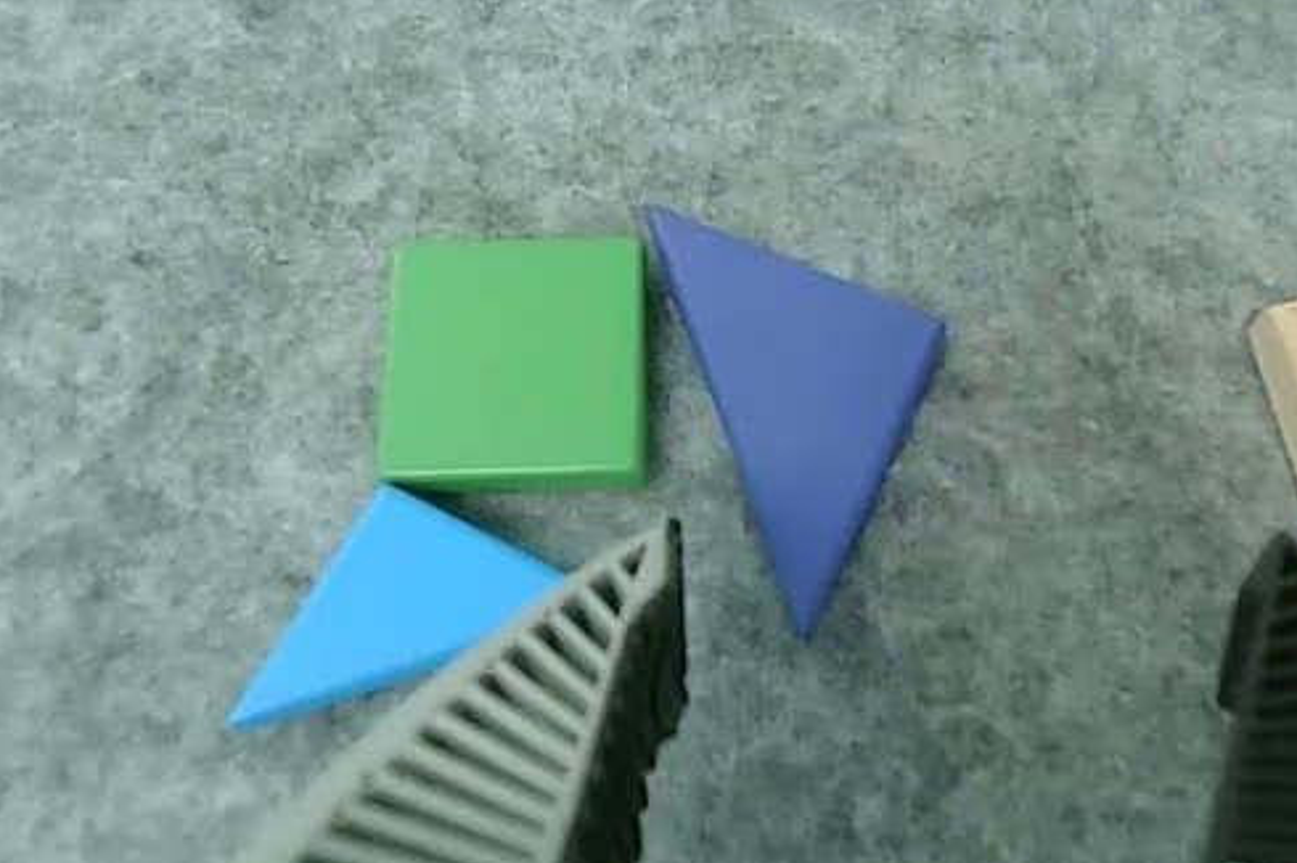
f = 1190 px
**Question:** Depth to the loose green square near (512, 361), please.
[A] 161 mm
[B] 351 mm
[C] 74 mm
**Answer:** [A]

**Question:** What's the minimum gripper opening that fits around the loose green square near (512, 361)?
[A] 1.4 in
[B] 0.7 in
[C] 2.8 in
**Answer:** [A]

